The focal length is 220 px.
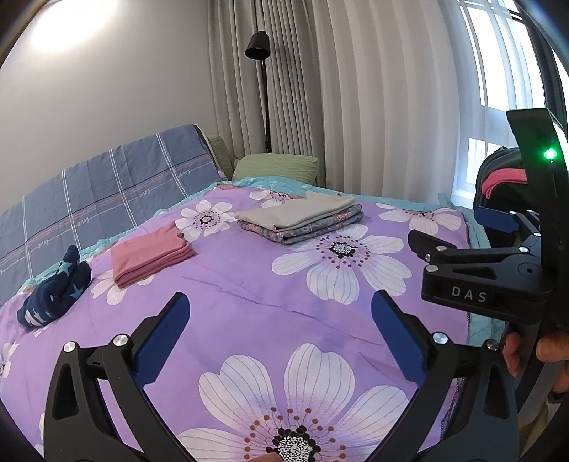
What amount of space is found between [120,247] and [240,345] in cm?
47.9

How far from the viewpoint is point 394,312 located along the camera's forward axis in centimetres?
7.9

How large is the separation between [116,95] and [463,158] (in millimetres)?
2015

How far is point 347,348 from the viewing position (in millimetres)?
223

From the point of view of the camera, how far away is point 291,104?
1.044 meters

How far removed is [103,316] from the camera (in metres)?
0.278

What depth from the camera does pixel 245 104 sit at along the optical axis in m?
1.248

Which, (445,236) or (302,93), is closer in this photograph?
(445,236)

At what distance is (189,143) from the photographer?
1.162m

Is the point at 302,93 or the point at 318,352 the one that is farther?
the point at 302,93

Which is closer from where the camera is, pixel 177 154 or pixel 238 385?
pixel 238 385

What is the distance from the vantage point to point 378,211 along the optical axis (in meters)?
0.546

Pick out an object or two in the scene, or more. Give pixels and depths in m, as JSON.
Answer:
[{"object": "purple floral bedspread", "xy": [248, 284], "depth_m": 0.330}, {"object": "folded pink garment", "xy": [149, 257], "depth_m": 0.404}]

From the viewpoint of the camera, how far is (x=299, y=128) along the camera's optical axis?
1081mm

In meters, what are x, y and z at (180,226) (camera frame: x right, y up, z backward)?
(-0.334, 0.012, -0.665)

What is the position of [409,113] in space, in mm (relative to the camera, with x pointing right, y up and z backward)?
(547, 506, -732)

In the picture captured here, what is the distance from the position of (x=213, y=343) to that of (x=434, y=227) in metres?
0.500

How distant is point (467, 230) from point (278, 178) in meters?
0.776
